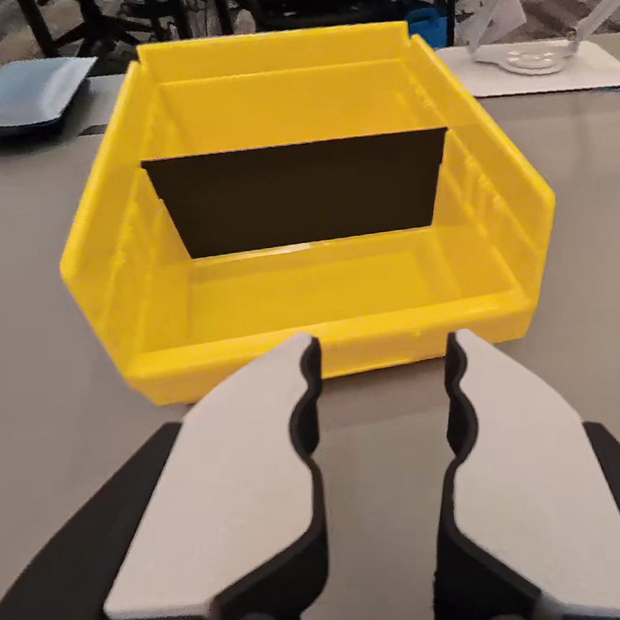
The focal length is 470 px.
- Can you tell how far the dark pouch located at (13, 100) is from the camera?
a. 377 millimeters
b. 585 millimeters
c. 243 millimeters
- b. 585 millimeters
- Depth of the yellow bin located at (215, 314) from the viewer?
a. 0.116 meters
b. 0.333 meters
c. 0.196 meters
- b. 0.333 meters
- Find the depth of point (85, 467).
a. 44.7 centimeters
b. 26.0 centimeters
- b. 26.0 centimeters
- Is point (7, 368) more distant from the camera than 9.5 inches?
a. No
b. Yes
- b. Yes
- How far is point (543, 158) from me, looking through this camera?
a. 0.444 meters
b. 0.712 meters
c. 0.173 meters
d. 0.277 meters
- a. 0.444 meters
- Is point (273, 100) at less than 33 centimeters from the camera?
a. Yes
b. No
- b. No
